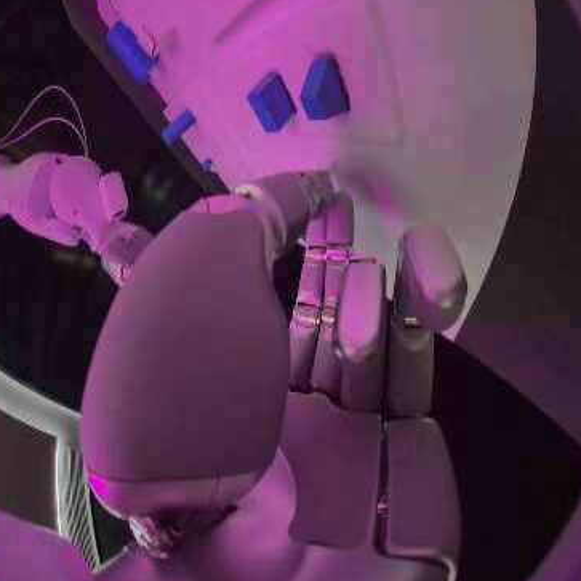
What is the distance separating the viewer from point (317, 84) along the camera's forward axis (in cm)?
6.9

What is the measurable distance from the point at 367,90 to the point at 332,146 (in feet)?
0.143

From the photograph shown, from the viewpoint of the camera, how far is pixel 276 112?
0.320 ft

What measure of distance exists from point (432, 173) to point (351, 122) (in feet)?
0.141

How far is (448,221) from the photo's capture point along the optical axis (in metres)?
0.094

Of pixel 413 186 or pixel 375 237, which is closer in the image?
pixel 413 186

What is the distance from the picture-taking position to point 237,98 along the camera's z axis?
0.132 meters

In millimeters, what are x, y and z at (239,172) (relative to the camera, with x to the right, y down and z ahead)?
(-64, -121, 254)

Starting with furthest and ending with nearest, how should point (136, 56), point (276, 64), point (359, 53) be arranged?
1. point (136, 56)
2. point (276, 64)
3. point (359, 53)

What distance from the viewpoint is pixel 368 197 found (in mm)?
130

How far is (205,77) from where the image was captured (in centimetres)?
13.4

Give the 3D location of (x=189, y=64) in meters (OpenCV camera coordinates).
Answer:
(-0.083, -0.156, 0.130)

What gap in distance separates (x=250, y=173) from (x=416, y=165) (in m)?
0.197

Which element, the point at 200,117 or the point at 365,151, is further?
the point at 200,117

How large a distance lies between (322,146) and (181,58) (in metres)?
0.149

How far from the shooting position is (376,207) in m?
0.131

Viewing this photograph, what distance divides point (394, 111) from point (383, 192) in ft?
0.158

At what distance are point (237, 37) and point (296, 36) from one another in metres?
0.044

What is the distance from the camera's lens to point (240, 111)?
0.144 meters

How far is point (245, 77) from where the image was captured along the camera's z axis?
0.354 feet

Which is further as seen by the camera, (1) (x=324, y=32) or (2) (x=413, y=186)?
(2) (x=413, y=186)

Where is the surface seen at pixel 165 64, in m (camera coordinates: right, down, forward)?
(-0.130, -0.194, 0.153)

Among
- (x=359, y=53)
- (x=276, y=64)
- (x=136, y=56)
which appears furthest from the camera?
(x=136, y=56)
